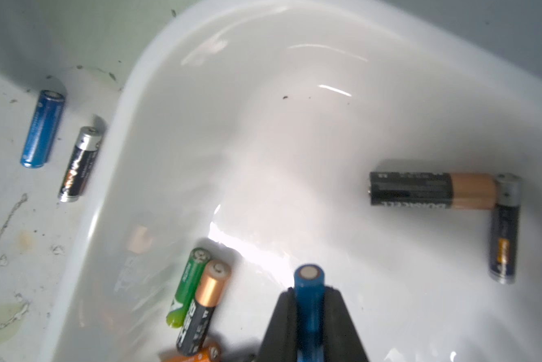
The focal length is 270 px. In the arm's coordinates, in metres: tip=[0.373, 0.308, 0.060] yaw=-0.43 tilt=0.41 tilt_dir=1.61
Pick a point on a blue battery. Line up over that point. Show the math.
Blue battery: pixel (46, 119)
Going straight down, the gripper lands at: (317, 241)
Error right in the picture ≈ -0.152 m
Error up in the picture ≈ 0.055 m
Picture right, in the arm's axes = (cos(yaw), sin(yaw)) = (cos(-0.43), sin(-0.43)) = (0.909, -0.417)
Picture up, in the arm's axes = (-sin(yaw), cos(yaw)) = (0.417, 0.909)
Move = error right · picture right + error up · picture up = -0.152 · (0.909, -0.417) + 0.055 · (0.417, 0.909) = (-0.115, 0.113) m
Target = tip + move = (0.373, 0.308) + (-0.115, 0.113) = (0.258, 0.421) m
Distance to move = √((-0.115)² + 0.113²) = 0.161 m
Already lined up (within 0.02 m)? 0.161 ≥ 0.02, so no
